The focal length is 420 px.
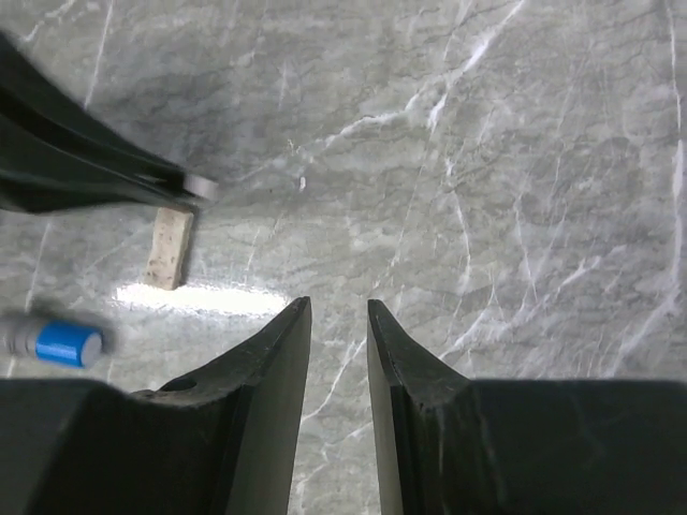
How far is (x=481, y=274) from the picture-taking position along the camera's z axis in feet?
0.869

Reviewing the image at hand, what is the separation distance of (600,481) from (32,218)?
1.192ft

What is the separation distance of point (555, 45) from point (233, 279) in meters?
0.244

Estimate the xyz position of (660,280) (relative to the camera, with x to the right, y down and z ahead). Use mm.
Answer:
(187, 15, 253)

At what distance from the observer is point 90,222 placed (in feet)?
0.955

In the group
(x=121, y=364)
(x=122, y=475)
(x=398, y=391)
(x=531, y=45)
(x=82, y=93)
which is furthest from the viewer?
(x=121, y=364)

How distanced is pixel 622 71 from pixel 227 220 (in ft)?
0.832

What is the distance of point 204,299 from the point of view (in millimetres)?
290

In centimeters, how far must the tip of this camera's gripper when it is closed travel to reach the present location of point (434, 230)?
13.3

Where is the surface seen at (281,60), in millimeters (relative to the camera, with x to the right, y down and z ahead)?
(-43, -120, 259)

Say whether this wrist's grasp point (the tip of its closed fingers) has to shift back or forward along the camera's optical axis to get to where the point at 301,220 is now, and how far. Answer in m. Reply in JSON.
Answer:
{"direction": "forward", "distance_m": 0.124}

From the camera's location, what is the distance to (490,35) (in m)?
0.243

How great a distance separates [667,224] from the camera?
248 mm

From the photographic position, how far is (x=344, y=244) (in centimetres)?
27.2

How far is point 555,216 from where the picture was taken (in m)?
0.254

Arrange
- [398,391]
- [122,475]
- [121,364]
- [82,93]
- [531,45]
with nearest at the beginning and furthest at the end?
[122,475]
[398,391]
[531,45]
[82,93]
[121,364]

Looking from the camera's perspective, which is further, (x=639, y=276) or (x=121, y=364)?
(x=121, y=364)

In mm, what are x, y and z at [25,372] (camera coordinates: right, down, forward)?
(-248, 89, 317)

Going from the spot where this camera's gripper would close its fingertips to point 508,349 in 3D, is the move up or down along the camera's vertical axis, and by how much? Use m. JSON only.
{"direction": "down", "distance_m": 0.042}

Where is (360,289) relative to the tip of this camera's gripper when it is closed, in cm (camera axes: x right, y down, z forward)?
(1.1, 0.4, 12.6)

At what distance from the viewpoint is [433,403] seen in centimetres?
4.2

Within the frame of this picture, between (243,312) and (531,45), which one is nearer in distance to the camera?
(531,45)

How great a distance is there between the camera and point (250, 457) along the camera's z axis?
7.0 centimetres

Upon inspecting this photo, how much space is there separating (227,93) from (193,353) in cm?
17.8

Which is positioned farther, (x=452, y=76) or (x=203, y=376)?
(x=452, y=76)

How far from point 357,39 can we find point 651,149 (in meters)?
0.183
